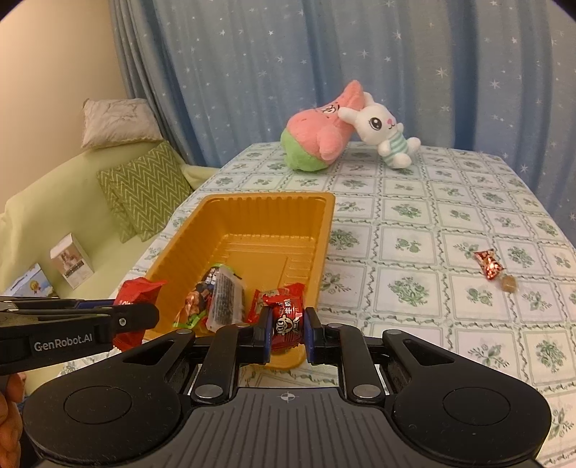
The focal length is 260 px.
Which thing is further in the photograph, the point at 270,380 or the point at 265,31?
the point at 265,31

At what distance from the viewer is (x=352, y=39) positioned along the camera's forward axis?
0.625 meters

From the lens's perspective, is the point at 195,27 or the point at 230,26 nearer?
the point at 230,26

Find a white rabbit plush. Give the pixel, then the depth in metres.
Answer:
(385,133), 0.511 metres

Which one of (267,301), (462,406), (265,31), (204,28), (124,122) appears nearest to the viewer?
(462,406)

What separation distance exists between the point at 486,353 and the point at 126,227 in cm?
134.2

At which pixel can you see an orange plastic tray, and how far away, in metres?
(252, 212), 0.423 metres

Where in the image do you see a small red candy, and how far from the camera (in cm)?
(286, 320), 13.1 cm

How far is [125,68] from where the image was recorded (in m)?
1.129

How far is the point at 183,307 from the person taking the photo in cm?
30.9

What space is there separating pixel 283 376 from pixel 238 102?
1.088m

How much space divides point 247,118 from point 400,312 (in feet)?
3.372

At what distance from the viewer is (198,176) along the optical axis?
122.8 centimetres

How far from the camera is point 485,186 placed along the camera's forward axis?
0.458 meters

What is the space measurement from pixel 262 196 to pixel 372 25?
680 mm

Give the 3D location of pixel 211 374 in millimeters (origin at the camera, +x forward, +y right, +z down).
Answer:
(63, -20, 33)

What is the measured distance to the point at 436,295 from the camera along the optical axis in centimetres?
29.3

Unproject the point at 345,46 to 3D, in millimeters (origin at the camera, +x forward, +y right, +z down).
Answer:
(650, 181, -630)

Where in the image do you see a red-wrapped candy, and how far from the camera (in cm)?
(489, 265), 29.4 cm

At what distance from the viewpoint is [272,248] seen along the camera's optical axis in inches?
16.07

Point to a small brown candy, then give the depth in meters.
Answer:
(508, 283), 0.264 meters

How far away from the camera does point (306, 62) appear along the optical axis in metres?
0.781
